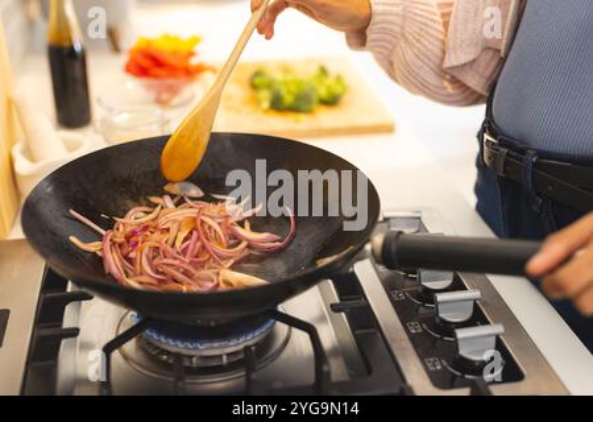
The overall length of the belt buckle at [496, 152] works out to 50 mm.
To fit around the wok handle at [453, 253], the fingers should spread 25 mm.
Given the belt buckle at [496, 152] and the glass bowl at [132, 124], the farther one from the lens is the glass bowl.
